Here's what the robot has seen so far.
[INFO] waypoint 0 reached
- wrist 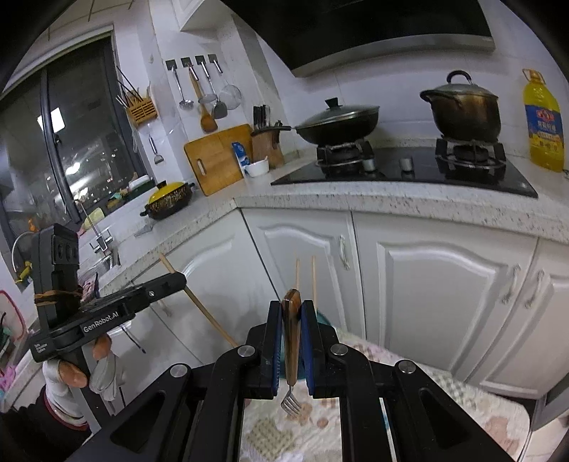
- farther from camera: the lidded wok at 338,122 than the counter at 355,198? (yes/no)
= yes
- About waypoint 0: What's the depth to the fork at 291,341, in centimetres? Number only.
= 11.4
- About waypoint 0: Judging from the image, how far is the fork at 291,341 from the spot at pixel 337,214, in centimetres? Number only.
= 44.5
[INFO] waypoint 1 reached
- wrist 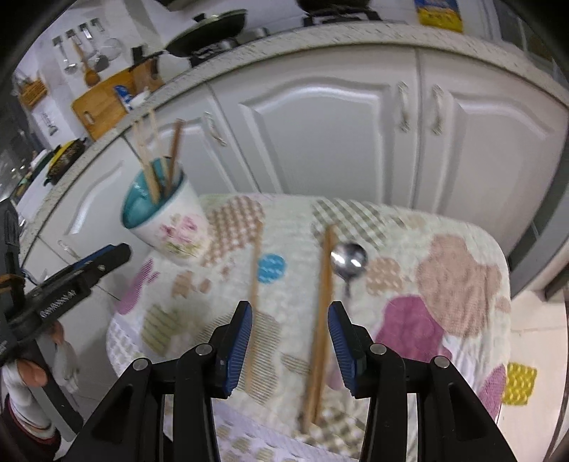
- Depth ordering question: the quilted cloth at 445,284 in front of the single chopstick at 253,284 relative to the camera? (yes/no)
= yes
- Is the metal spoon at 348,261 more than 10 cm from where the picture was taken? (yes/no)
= yes
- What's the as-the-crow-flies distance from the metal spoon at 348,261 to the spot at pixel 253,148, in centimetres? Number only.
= 42.1
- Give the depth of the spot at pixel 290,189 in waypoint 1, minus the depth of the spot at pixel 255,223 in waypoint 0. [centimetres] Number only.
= -17.7
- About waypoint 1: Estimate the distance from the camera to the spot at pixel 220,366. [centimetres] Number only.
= 6.9
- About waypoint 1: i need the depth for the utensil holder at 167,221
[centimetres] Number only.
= 24.8
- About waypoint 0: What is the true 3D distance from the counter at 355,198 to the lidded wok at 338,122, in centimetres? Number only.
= 31.0
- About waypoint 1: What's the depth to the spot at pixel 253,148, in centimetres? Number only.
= 51.9
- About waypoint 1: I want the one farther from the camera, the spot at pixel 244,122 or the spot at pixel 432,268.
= spot at pixel 244,122
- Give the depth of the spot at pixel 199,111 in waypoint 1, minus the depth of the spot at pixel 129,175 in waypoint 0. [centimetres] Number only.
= -48.7
